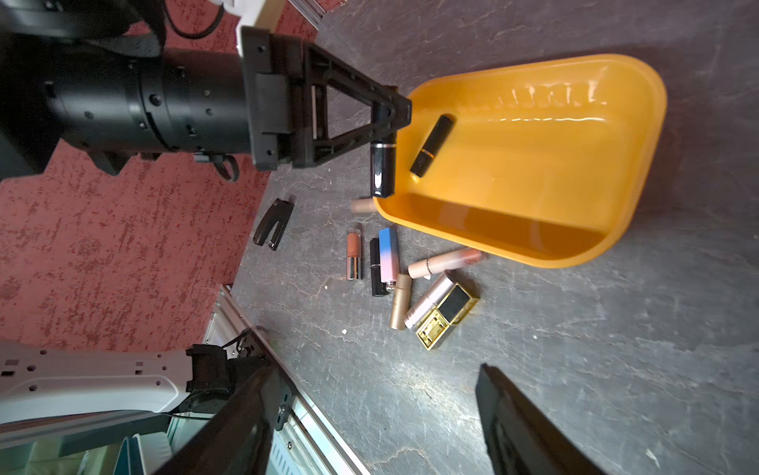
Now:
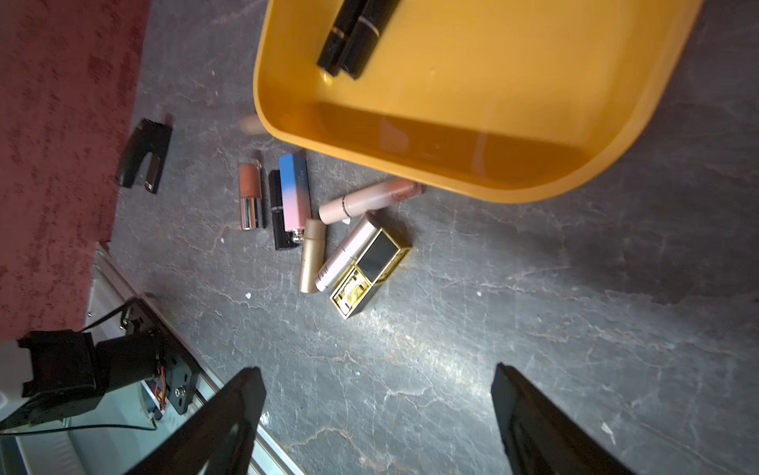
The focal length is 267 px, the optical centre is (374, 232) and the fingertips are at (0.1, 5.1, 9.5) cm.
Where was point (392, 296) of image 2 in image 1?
[464, 336]
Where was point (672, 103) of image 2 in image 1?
[667, 207]
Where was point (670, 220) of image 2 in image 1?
[679, 287]
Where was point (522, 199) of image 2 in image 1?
[561, 265]
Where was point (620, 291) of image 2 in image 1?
[648, 339]
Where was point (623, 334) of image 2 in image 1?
[654, 373]
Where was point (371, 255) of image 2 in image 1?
[449, 303]
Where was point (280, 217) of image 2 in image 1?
[378, 272]
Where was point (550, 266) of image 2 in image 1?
[590, 318]
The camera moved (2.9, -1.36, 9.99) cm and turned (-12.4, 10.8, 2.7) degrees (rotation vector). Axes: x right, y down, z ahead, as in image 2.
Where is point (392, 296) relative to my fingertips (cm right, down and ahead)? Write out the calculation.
Match in image 1: (464, 336)
Lens distortion: small, but non-square pixels can throw off triangulation
Depth: about 22.4 cm
Right of the camera: about 1.6 cm
Down from the camera: about 5.0 cm
From the fingertips = (right, down, depth) - fingertips = (1.6, 5.0, 22.4) - (0.1, 5.1, 9.5) = (1.5, -0.1, 12.9) cm
Would the fingertips close on that exact spot? no
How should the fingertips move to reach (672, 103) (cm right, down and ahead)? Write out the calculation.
Match in image 1: (667, 207)
Lens distortion: small
Corrected for the turn = (667, 207) rotated by (12.4, -10.8, -2.7) degrees = (581, 144)
Shift in x = 581 - 672 = -91 px
Pixels from centre = 581 - 374 = 207 px
Depth = (focal length * move right - pixels from centre * move ahead) / shift = (267 * 2.9 - 207 * 9.99) / (-91) = (774.3 - 2067.93) / (-91) = -1293.63 / (-91) = 14.2 cm
Right of the camera: about 16.0 cm
Down from the camera: about -6.4 cm
From the fingertips = (right, down, depth) - fingertips = (16.0, -6.4, 14.2) - (0.1, 5.1, 9.5) = (15.9, -11.5, 4.7) cm
Would the fingertips close on that exact spot? no
